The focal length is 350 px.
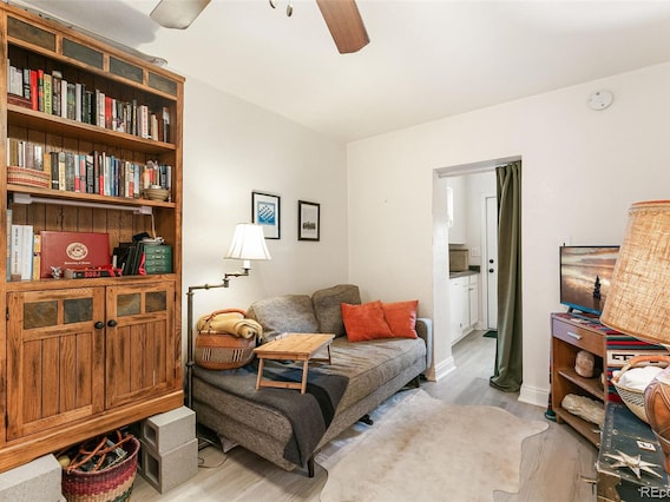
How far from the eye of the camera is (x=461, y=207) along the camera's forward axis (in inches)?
221

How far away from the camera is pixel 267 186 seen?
319 cm

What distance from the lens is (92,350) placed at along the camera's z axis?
69.3 inches

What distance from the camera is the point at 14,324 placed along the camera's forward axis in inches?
60.5

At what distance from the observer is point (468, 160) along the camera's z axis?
10.7ft

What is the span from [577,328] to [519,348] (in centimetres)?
101

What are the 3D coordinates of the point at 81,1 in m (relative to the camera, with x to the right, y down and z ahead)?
(-1.32, -1.30, 1.82)

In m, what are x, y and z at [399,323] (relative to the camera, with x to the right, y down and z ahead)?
(0.61, 0.68, 3.24)

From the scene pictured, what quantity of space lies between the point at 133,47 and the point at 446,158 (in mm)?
2681

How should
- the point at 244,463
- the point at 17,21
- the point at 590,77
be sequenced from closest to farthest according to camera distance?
1. the point at 17,21
2. the point at 244,463
3. the point at 590,77

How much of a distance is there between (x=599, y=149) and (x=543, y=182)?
0.43m

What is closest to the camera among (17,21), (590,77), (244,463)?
(17,21)

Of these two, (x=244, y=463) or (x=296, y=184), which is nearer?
(x=244, y=463)

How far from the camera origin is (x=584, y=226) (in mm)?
2702

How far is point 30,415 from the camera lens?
157cm

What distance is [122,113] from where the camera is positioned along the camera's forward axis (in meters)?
1.99

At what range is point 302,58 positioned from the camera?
2330mm

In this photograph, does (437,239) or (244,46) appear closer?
(244,46)

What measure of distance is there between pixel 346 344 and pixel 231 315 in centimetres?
109

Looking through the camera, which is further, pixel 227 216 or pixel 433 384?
pixel 433 384

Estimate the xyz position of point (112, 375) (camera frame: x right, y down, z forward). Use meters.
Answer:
(-1.16, 0.65, 1.83)

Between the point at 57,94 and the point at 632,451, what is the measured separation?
114 inches

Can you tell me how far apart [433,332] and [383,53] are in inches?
98.3
